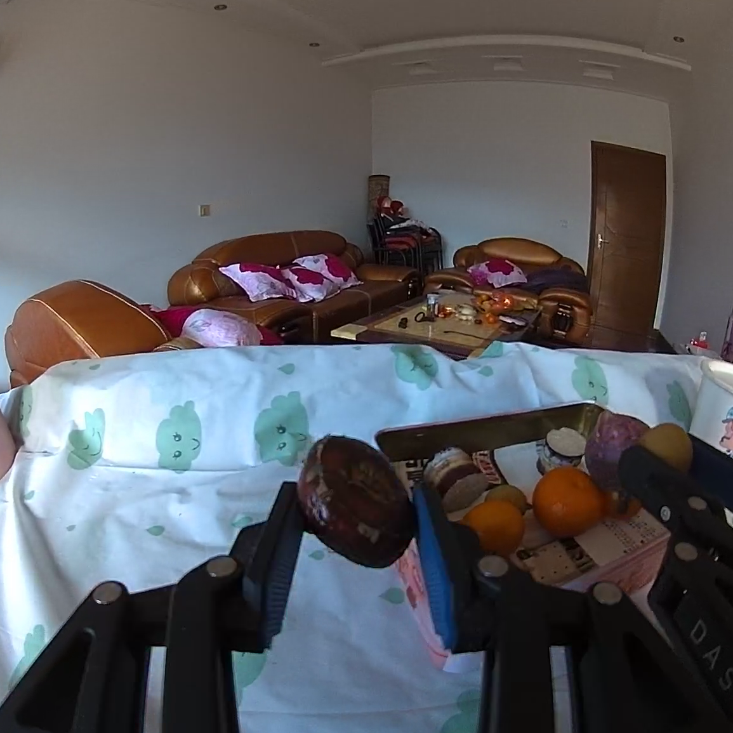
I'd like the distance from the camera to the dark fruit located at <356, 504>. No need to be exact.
~10 cm
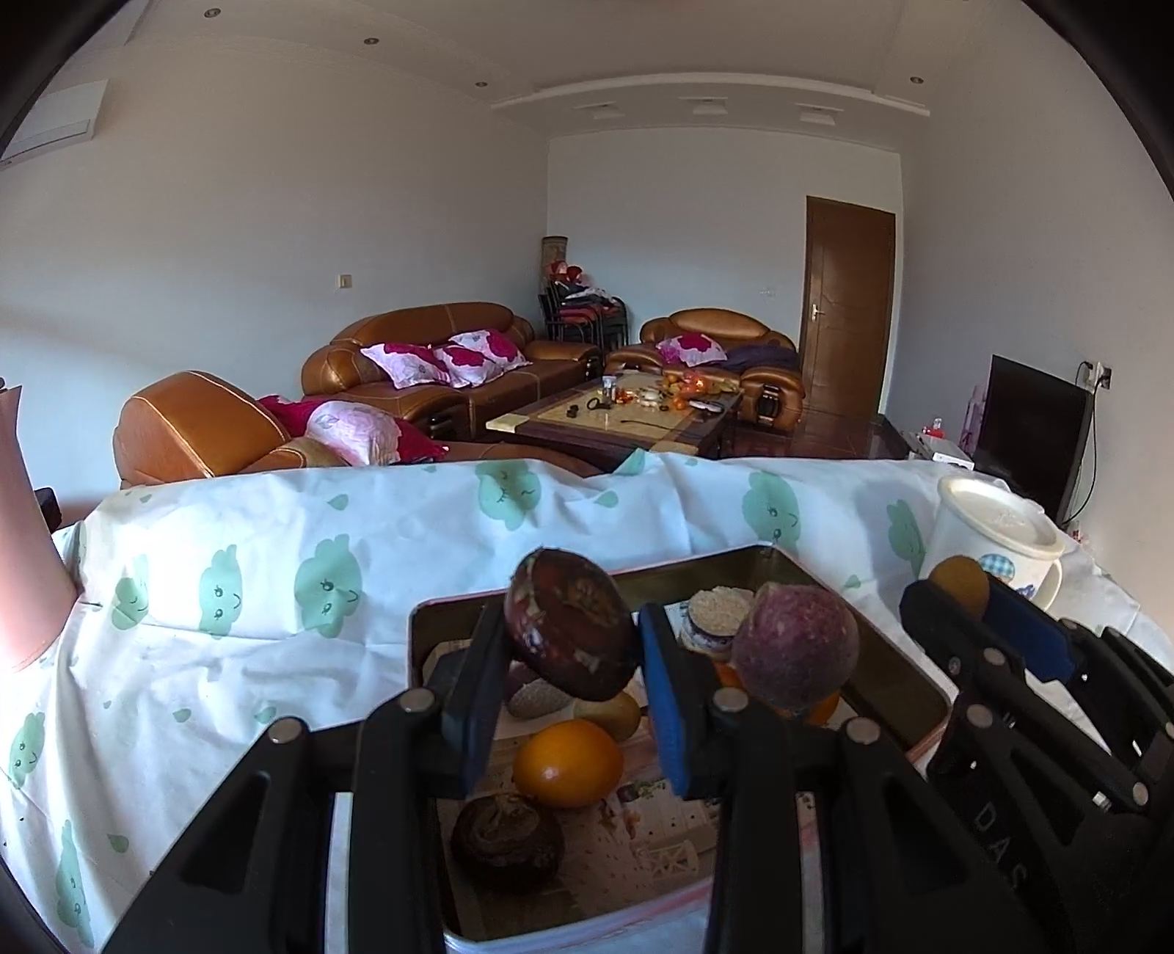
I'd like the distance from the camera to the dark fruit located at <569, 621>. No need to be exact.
~10 cm
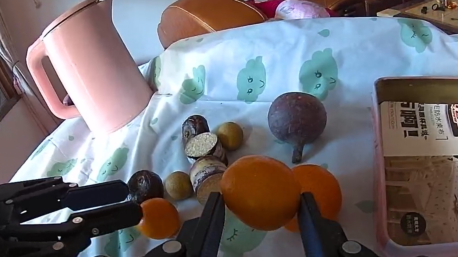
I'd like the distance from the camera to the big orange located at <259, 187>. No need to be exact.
~11 cm
